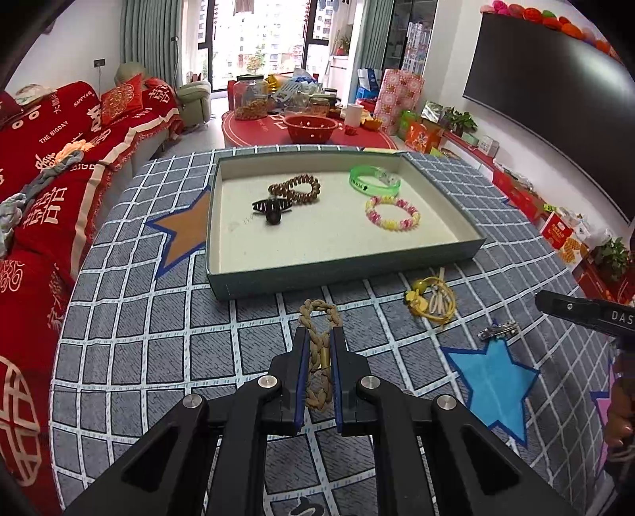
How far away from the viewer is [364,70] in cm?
218.1

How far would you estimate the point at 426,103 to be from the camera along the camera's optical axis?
6.648 ft

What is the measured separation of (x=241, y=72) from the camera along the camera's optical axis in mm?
3057

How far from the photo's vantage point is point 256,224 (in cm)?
24.9

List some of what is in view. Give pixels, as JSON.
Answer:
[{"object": "braided bracelet", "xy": [320, 353]}]

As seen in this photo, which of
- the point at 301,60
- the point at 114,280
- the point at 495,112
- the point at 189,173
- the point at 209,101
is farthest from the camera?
the point at 301,60

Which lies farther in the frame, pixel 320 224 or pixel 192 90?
pixel 192 90

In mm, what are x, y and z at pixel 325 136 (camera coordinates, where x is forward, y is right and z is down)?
(686, 15, -423)

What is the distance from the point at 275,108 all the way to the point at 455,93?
2.05 m

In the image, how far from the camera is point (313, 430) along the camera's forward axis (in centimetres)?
13.3

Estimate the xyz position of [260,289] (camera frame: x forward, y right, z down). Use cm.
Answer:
(18.8, -4.7, 1.4)

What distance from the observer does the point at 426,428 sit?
6.2 centimetres

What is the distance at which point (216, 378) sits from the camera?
0.15 meters

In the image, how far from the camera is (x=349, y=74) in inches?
99.91

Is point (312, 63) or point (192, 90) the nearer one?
point (192, 90)

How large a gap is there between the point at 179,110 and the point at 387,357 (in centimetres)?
245.0

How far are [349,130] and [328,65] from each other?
3.99 m

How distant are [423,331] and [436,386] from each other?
1.93 inches
